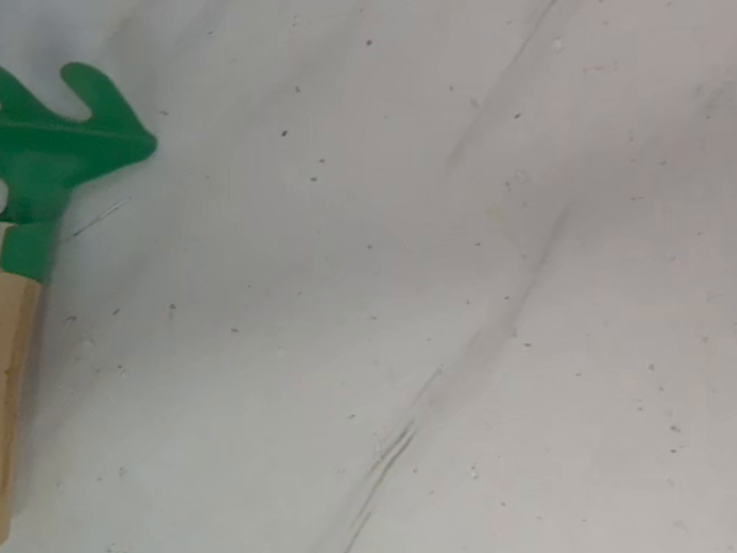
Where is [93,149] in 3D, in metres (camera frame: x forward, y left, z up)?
(0.311, 0.094, 0.041)

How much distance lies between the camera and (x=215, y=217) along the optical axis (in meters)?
0.307

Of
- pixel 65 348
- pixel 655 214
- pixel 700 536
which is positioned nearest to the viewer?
pixel 700 536

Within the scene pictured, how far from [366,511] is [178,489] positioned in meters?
0.069

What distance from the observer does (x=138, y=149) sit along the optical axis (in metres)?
0.313

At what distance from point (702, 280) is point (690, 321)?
17 millimetres

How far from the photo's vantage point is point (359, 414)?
0.926 ft

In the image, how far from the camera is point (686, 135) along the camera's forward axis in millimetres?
283

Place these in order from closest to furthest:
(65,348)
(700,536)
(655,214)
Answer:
1. (700,536)
2. (655,214)
3. (65,348)

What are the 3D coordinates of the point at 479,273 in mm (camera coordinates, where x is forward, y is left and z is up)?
(286, -44, 1)

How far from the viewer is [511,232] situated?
0.287m

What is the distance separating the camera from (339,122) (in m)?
0.307

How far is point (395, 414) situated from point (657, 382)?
0.103 meters

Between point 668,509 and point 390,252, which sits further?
point 390,252

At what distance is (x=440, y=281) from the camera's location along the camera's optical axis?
28.8 centimetres

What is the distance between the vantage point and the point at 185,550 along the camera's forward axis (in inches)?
11.14

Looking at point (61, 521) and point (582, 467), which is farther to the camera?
point (61, 521)

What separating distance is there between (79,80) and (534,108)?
0.515 feet

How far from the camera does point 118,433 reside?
0.296m

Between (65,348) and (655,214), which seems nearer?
(655,214)

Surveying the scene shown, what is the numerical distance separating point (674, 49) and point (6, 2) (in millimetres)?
259

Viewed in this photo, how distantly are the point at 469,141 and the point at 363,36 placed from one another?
0.057 meters

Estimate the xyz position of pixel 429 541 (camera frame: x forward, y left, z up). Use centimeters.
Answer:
(26.8, -2.3, -9.4)
